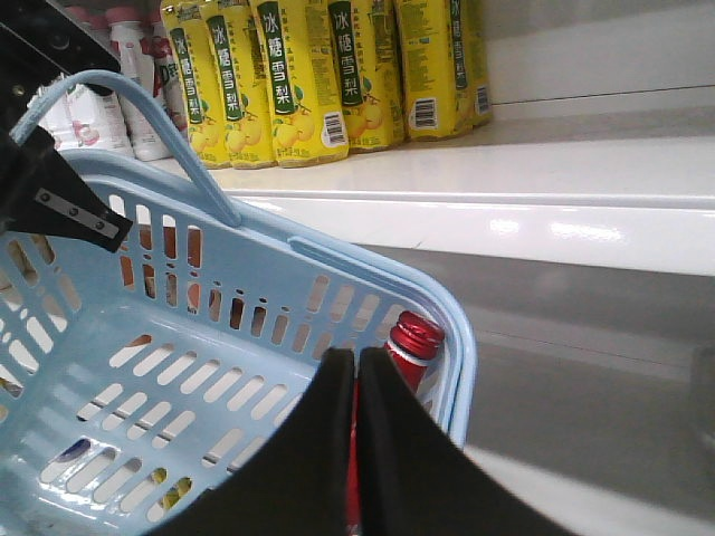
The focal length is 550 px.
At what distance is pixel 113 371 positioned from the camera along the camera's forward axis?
1.241 feet

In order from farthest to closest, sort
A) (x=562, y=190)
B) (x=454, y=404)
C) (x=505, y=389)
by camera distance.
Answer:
(x=505, y=389) → (x=562, y=190) → (x=454, y=404)

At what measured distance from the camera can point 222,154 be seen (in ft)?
1.849

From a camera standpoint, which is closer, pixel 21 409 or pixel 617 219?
pixel 617 219

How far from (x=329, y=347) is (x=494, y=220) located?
0.420 feet

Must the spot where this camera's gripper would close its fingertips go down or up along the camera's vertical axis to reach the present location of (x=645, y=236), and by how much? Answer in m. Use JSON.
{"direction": "up", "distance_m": 0.037}

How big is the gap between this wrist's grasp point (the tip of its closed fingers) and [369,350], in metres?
0.013

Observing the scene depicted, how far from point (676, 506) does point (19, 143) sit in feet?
1.751

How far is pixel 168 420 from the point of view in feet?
1.235

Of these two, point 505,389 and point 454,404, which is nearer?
point 454,404

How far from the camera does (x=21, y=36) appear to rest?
279mm

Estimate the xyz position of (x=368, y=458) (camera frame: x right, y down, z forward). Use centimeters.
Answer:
(0.2, 3.3, 8.7)

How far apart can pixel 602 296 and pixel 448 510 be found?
63.5 centimetres

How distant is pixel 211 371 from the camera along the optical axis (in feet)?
1.252

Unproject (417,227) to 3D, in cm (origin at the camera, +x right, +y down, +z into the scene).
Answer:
(3.7, -1.4, 32.6)

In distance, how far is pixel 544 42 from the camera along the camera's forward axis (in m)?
0.584

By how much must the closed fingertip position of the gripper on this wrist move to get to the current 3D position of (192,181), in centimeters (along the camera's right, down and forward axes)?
(-8.7, -6.7, 17.4)

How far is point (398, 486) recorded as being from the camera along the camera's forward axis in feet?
0.222

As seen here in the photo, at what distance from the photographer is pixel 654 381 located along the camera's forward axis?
0.617 meters

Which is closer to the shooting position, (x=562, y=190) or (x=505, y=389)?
(x=562, y=190)

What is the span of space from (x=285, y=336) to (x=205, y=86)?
30.5 cm

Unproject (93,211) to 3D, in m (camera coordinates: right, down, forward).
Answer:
(-0.143, -0.021, 0.302)

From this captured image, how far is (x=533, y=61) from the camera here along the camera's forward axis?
23.51 inches

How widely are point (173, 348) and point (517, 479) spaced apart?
338mm

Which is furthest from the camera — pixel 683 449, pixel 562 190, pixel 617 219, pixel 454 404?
pixel 683 449

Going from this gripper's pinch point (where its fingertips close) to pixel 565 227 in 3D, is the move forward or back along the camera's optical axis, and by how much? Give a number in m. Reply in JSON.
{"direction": "forward", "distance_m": 0.152}

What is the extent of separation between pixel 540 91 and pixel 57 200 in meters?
0.499
